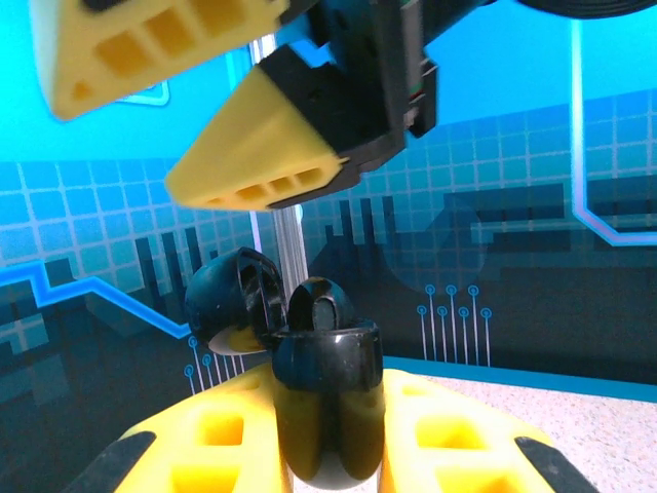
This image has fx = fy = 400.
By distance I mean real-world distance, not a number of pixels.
Pixel [458, 192] and pixel [446, 344]: distance? Round it.
=> 11 inches
distance camera pixel [458, 192]
Round it.
=> 26 inches
Is pixel [446, 344] in excess of 15 inches from the lens?
=> yes
